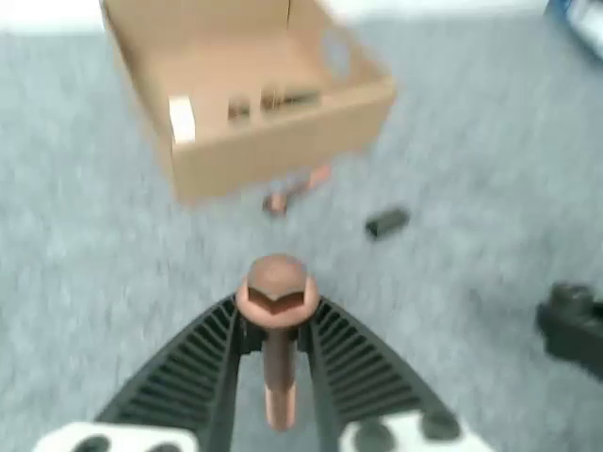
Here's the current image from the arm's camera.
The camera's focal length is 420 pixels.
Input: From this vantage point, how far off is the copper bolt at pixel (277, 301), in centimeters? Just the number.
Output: 11.1
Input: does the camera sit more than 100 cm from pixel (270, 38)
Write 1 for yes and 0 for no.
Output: 0
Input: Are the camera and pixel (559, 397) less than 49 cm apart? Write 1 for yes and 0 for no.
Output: 1
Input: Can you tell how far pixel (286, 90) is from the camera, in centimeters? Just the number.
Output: 42.5
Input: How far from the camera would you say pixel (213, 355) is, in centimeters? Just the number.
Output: 10.0
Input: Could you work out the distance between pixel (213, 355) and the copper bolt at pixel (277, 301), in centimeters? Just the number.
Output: 2.1
